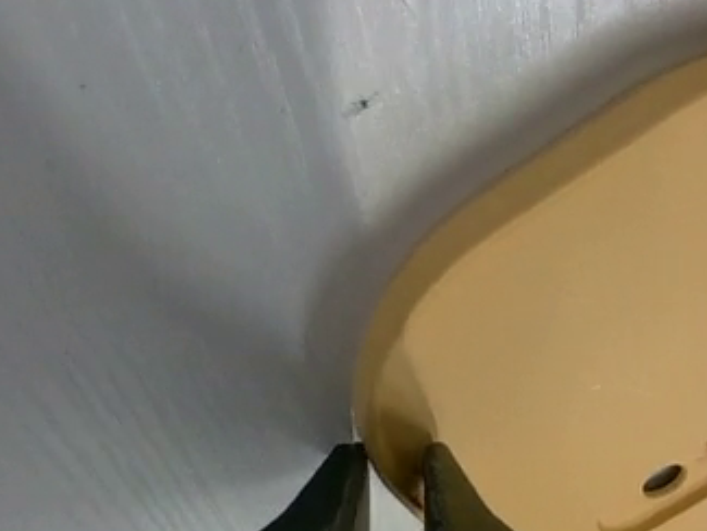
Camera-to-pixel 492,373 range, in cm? 13.8 cm
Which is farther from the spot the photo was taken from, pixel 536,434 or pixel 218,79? pixel 536,434
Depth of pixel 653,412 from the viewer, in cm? 15.7 cm
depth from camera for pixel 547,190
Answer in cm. 11.9 cm
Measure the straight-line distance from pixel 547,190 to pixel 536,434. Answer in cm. 5.2 cm
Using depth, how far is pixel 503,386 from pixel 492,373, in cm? 0.4 cm
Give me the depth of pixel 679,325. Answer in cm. 14.4 cm
